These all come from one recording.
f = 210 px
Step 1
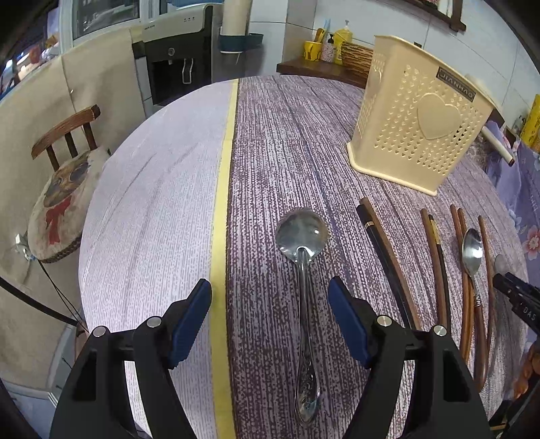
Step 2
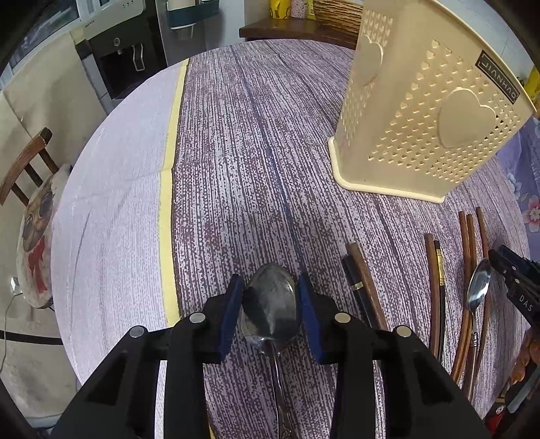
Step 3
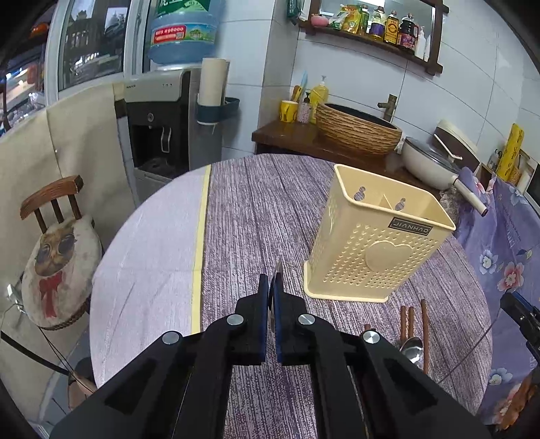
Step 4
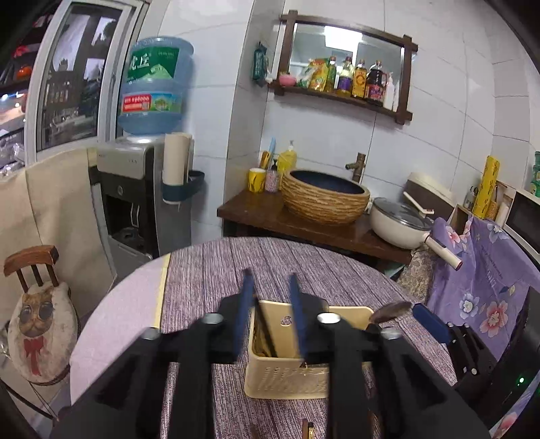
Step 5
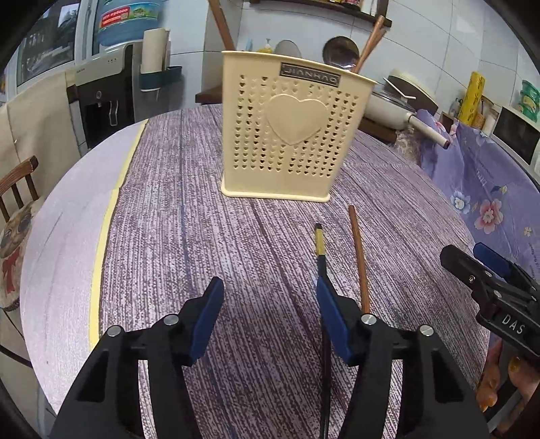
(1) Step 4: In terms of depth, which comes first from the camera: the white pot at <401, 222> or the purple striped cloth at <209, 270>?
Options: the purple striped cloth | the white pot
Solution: the purple striped cloth
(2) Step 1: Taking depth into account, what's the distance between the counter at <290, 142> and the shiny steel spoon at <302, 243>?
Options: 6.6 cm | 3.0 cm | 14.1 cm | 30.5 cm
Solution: 14.1 cm
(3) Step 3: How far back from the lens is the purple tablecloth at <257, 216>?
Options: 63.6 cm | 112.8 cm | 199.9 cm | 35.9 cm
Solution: 35.9 cm
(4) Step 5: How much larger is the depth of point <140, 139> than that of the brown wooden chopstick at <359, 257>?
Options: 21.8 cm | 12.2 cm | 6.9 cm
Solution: 12.2 cm
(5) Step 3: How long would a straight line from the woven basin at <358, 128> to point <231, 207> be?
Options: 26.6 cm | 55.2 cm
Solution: 55.2 cm
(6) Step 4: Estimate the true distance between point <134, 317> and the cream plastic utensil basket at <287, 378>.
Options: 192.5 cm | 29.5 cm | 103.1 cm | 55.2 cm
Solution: 29.5 cm
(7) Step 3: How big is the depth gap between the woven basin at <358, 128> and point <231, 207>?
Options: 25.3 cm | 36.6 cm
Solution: 25.3 cm
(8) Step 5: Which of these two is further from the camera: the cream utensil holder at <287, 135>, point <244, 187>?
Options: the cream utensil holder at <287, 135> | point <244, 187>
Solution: point <244, 187>
